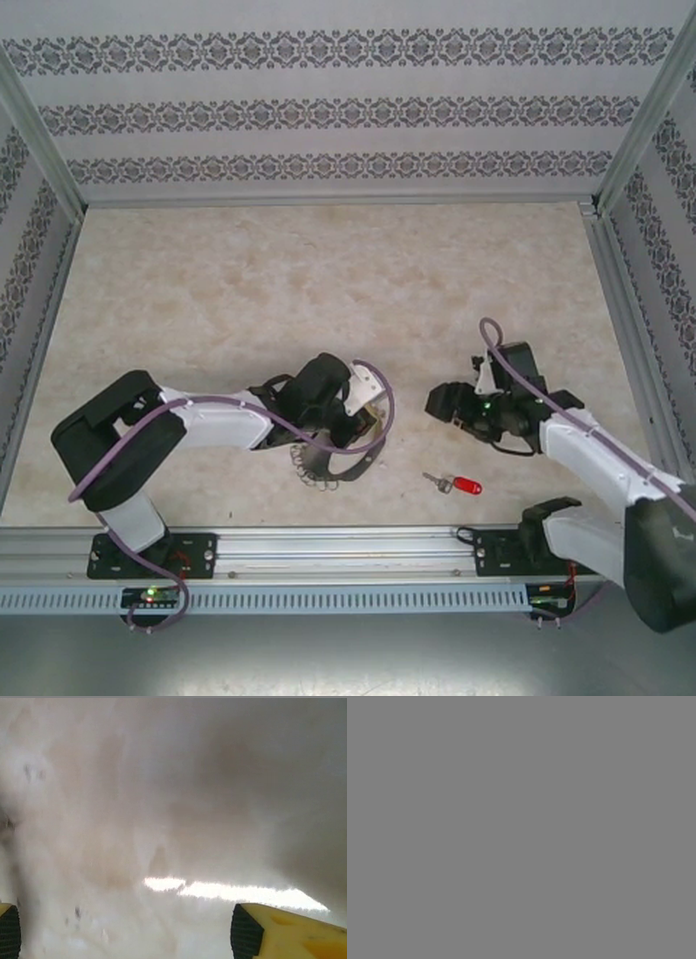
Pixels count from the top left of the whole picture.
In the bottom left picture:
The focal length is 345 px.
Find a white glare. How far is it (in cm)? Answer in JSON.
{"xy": [227, 889], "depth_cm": 11.9}
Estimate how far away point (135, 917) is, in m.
0.15
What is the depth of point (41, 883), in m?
0.18
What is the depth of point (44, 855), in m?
0.17
